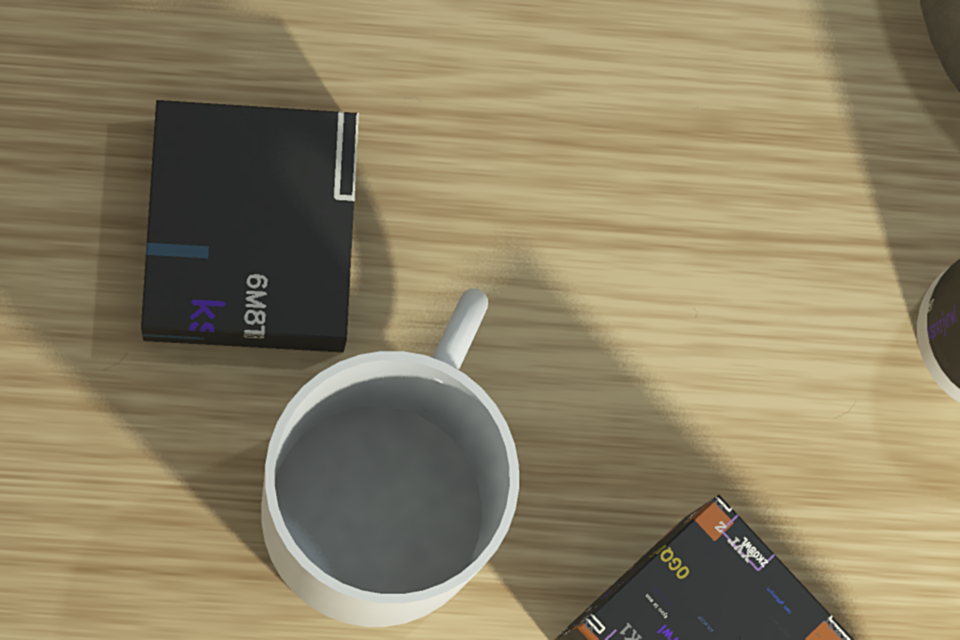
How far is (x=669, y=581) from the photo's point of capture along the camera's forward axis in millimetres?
911

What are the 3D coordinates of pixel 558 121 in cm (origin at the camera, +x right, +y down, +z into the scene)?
(3.0, -7.5, 101.8)

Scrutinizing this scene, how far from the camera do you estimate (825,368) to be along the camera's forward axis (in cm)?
101.0

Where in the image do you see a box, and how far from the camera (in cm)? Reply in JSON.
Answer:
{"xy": [250, 226], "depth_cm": 97.0}

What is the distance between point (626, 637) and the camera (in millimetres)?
907

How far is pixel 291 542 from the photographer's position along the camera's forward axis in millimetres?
875

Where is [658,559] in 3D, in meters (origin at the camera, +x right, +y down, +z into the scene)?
(0.060, 0.081, 0.913)

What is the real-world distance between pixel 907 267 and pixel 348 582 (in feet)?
0.795

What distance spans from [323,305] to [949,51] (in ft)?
0.847

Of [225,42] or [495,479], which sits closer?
[495,479]

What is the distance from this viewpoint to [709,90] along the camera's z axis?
40.38 inches

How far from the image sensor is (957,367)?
0.982 meters

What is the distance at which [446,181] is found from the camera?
1010 millimetres

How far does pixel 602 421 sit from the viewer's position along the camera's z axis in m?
0.999

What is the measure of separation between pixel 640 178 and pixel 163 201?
0.592ft

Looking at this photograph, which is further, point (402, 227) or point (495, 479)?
point (402, 227)

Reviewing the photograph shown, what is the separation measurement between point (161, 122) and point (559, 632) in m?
0.234
